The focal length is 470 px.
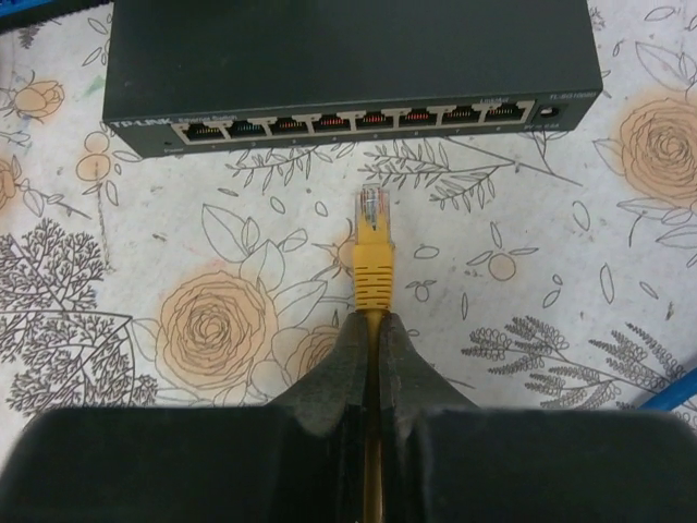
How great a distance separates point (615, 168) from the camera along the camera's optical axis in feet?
0.525

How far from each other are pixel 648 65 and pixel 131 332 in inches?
8.22

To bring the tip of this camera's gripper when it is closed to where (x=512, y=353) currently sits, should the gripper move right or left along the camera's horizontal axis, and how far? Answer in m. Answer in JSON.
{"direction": "right", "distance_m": 0.044}

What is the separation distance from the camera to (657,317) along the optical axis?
0.146 metres

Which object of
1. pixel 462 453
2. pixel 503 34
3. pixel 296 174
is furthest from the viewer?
pixel 296 174

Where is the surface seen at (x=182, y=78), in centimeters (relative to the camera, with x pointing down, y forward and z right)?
(-5.9, 15.4, -5.3)

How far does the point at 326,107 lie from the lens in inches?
5.83

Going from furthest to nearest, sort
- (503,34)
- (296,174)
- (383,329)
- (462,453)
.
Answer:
(296,174)
(503,34)
(383,329)
(462,453)

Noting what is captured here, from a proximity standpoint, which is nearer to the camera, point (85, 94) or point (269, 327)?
point (269, 327)

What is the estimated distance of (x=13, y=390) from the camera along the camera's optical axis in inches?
6.28

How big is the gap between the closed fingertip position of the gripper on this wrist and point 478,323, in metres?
0.034

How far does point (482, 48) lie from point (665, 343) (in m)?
0.111

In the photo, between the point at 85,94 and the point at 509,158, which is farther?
the point at 85,94

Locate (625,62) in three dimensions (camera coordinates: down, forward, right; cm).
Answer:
(-7.5, 17.0, 10.4)

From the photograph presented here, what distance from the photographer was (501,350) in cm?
14.8

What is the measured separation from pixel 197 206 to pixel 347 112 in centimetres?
6.3

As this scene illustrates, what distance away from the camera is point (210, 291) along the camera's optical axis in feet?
0.532

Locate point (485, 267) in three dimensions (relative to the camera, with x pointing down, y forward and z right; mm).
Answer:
(2, 156, 46)

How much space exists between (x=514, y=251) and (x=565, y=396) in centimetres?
4.9

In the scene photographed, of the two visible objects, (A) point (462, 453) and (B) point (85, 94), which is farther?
(B) point (85, 94)

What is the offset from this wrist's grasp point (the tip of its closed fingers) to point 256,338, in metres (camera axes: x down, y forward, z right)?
(0.005, 0.008, -0.038)

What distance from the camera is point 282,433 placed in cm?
3.4

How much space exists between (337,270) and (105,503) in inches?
5.11

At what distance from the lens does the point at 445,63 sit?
148 millimetres

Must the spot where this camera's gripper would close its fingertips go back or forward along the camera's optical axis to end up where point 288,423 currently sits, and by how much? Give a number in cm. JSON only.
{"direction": "back", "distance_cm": 11.3}

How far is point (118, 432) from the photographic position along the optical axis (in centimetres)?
3.4

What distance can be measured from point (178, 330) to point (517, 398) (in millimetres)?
113
